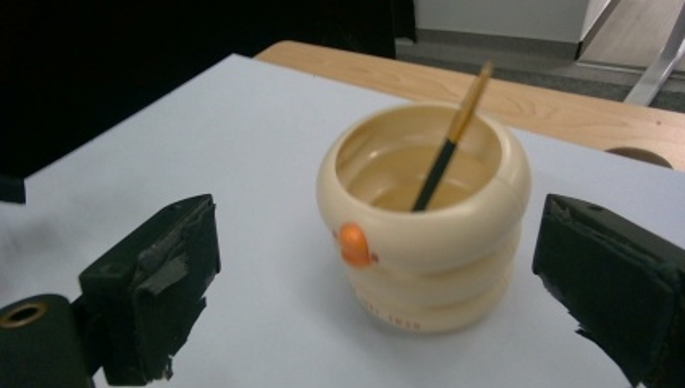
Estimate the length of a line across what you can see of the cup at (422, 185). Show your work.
Actual size ~ 12.4 cm
Opposite edges: (392, 323), (441, 104)
Size in pixels = sqrt((441 - 392)**2 + (323 - 104)**2) = 224 px
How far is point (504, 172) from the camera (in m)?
0.148
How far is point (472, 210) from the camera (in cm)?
14.1
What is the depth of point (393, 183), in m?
0.230
